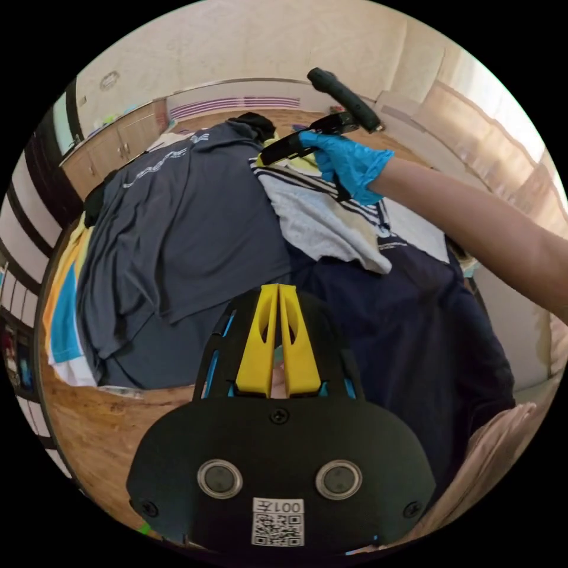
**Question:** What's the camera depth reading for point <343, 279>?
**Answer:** approx. 217 millimetres

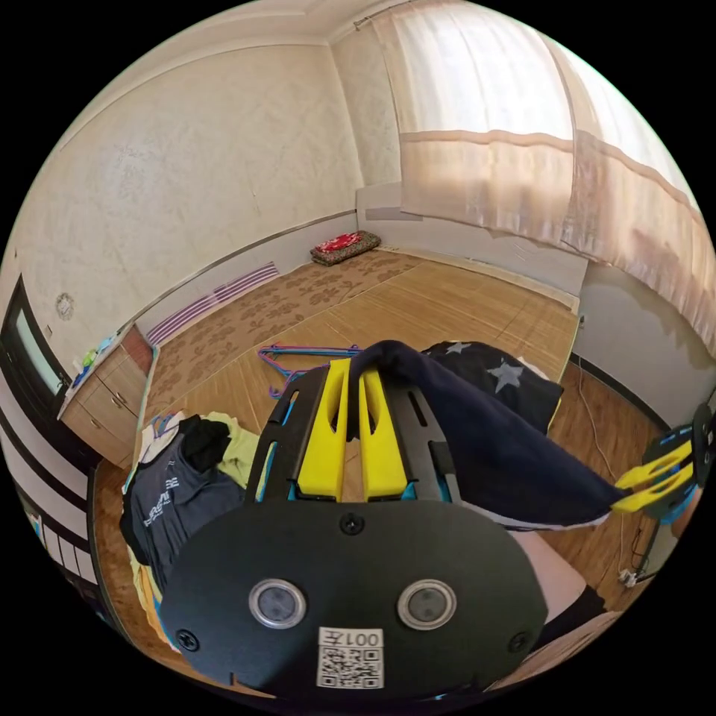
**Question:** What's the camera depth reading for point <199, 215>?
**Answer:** approx. 1015 millimetres

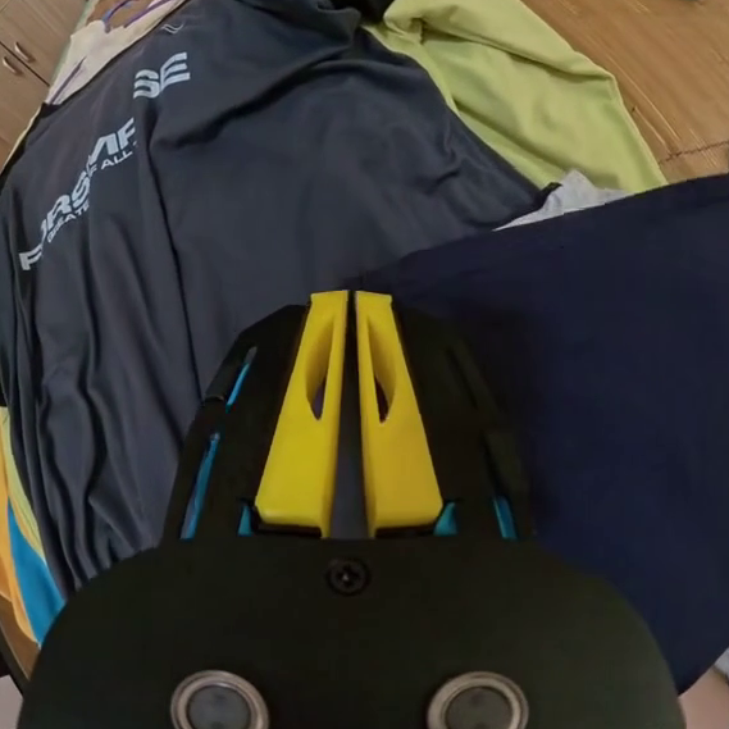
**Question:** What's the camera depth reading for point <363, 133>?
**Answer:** approx. 173 millimetres

